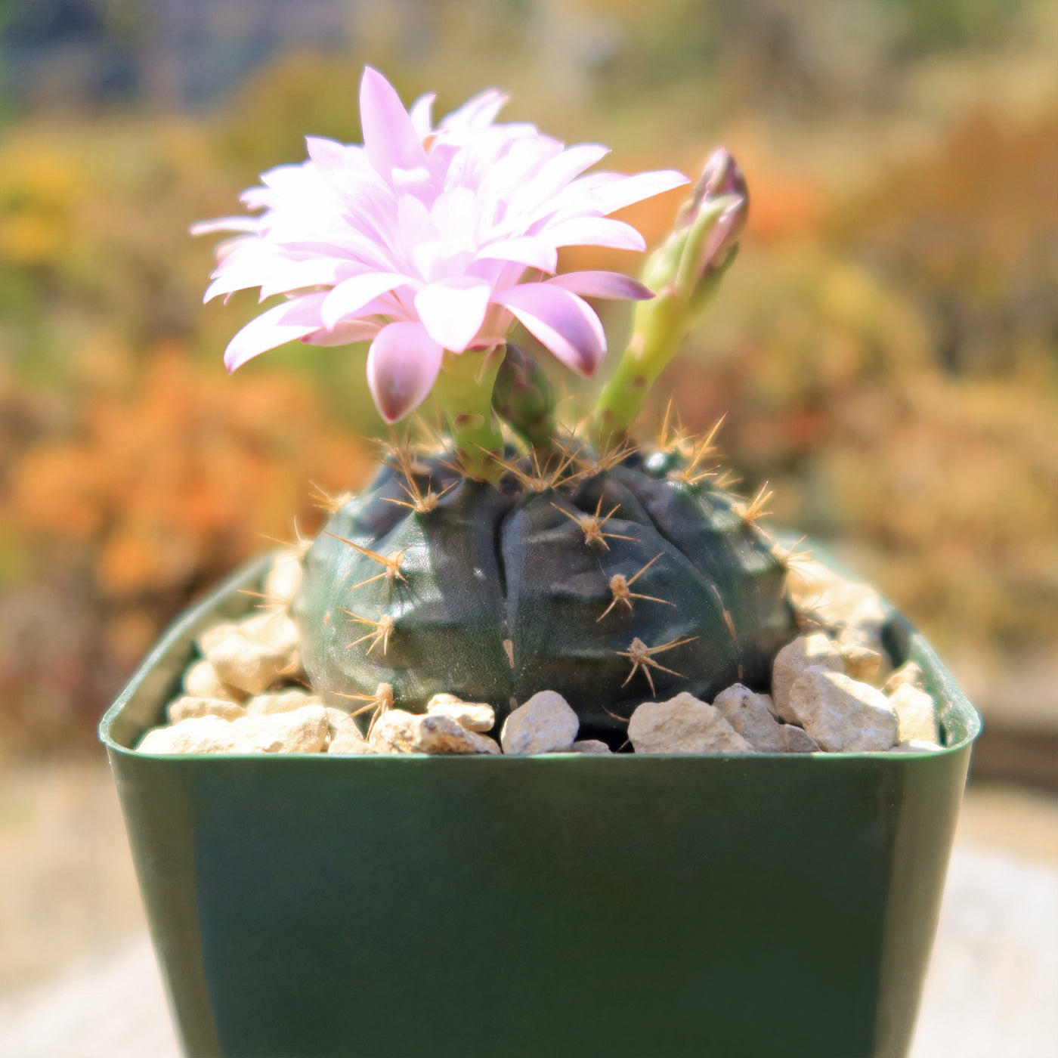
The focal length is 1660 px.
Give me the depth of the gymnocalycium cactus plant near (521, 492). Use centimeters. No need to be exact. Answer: 16 cm.
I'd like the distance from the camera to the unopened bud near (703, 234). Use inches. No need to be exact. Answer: Looks like 7 in.
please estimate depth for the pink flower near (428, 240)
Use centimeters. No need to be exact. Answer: 15 cm from the camera.
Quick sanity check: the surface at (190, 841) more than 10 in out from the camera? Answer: no
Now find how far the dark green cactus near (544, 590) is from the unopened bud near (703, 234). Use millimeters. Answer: About 41 mm, straight-line.
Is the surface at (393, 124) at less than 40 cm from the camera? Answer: yes
